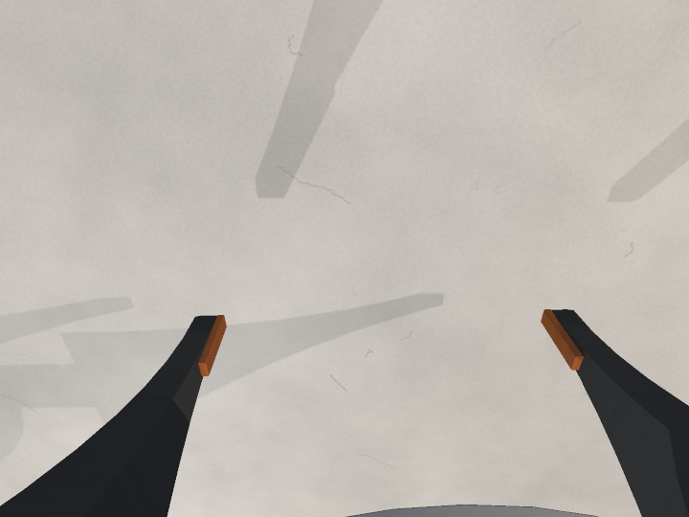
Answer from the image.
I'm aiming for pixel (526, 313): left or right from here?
right
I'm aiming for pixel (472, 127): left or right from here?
right
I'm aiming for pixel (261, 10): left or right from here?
left
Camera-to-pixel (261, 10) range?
3.9 inches
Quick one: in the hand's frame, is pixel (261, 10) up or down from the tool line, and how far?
up: 2.9 inches
